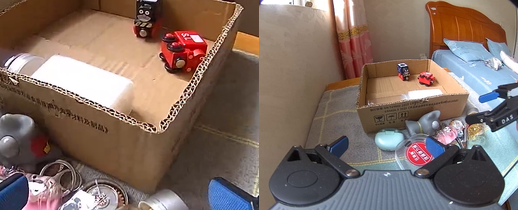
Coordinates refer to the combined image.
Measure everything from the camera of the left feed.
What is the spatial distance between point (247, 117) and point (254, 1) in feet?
3.767

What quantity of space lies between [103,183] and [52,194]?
0.148 ft

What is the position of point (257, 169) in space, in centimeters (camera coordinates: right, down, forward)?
(11.5, 5.7, 22.8)

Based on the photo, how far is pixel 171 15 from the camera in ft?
1.225

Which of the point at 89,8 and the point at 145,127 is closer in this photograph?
the point at 145,127

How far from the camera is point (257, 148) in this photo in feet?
0.804

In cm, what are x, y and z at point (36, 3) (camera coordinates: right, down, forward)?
(-12.5, -13.9, 34.9)

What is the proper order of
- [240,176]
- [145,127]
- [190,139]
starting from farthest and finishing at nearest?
[190,139] > [240,176] > [145,127]

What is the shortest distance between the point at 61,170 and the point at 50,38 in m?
0.207

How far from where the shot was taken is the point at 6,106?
0.786 feet

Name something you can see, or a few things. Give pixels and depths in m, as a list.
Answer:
- red toy car (184,51): 0.289 m
- open cardboard box (121,134): 0.176 m
- grey figurine (13,137): 0.199 m
- white-bodied bottle (84,83): 0.229 m
- black toy train (148,19): 0.340 m

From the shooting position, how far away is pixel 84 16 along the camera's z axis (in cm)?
41.2

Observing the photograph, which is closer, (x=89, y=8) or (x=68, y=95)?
(x=68, y=95)

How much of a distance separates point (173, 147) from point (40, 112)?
0.346 feet

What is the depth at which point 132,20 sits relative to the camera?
403 mm

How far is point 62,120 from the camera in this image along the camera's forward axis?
7.99 inches

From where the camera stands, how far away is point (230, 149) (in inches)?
9.70

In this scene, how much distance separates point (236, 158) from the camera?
0.238m
